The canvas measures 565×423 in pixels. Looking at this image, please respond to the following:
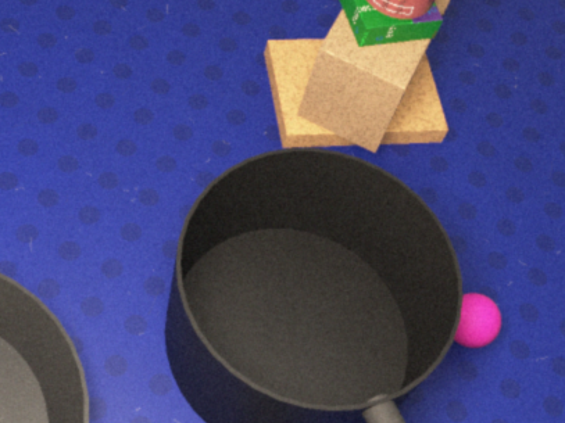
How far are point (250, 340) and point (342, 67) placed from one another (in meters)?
0.226

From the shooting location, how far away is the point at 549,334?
0.848 meters

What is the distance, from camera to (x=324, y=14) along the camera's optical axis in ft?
3.210

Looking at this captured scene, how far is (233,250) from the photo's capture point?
827 millimetres

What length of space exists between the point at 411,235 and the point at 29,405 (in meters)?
0.305

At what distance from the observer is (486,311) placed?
79.8 centimetres

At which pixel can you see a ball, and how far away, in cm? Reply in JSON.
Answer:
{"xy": [478, 321], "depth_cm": 79.5}

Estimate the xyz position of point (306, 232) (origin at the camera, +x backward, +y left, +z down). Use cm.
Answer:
(-84.8, -1.9, 1.7)

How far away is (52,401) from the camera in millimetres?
729

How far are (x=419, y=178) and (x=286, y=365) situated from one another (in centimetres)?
22.1

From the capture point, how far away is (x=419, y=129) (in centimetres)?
90.3

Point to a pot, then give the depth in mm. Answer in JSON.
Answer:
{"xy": [314, 311], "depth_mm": 813}

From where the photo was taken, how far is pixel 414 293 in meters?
0.798

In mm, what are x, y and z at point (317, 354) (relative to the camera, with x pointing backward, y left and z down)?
(-795, -27, 110)

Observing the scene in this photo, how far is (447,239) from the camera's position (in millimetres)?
737
